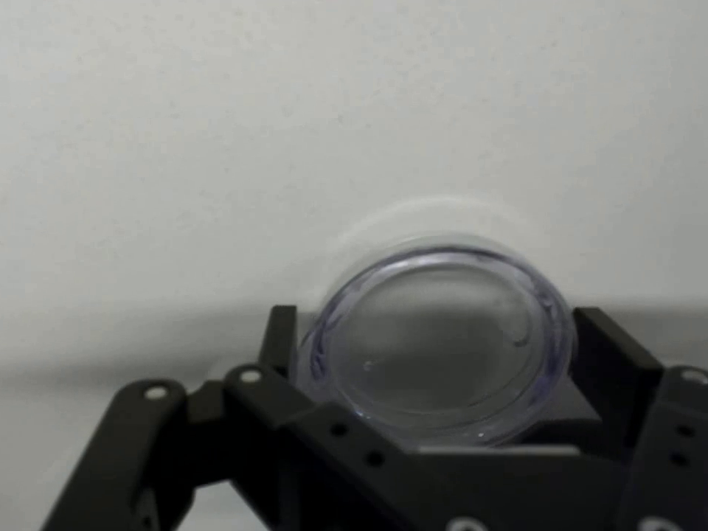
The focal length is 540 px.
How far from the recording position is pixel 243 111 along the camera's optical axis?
5.86 inches

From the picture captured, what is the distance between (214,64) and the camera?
0.143 meters

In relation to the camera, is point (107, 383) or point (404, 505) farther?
point (107, 383)

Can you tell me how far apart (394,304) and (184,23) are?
9.9 centimetres

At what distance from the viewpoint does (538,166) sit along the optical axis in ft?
0.524

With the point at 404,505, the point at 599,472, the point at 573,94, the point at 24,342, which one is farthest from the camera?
the point at 24,342

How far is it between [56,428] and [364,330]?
0.394 feet

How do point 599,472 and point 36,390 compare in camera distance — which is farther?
point 36,390

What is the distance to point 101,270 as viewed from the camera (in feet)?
0.546

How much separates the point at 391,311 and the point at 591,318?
0.185ft

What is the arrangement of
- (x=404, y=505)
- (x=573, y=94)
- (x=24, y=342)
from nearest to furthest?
(x=404, y=505) < (x=573, y=94) < (x=24, y=342)

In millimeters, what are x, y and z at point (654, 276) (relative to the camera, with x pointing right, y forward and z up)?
(95, 177, -3)

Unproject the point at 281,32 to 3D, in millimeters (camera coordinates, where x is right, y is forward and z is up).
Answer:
(-19, 141, 61)

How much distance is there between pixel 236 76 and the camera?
145mm

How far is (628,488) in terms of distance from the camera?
0.078 m

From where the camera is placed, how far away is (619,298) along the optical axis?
180 millimetres

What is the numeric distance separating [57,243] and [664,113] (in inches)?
7.11

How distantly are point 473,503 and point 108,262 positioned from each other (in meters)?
0.134

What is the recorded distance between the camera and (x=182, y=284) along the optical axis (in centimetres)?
17.0

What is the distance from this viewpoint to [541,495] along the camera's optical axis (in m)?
0.087

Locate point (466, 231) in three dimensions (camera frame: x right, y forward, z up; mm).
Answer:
(34, 167, 10)

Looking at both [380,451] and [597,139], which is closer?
[380,451]

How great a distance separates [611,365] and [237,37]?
12.7 cm
